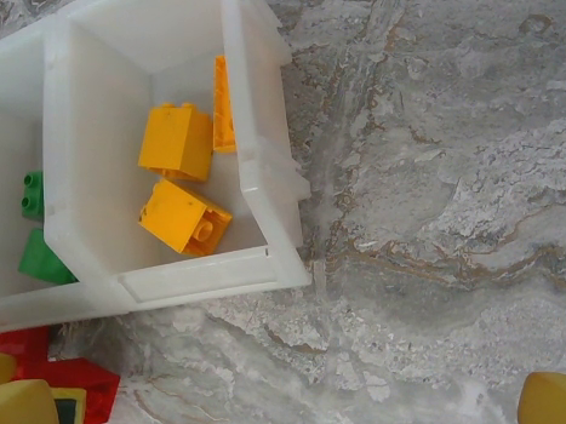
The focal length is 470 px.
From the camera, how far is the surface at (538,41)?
approximately 0.246 m
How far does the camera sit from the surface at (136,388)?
approximately 0.307 m
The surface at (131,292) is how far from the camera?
approximately 0.271 m
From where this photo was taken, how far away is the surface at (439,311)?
approximately 0.241 m
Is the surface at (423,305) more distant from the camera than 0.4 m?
no
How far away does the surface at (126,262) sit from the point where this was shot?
approximately 0.282 m
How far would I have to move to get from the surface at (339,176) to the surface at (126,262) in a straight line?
approximately 0.137 m
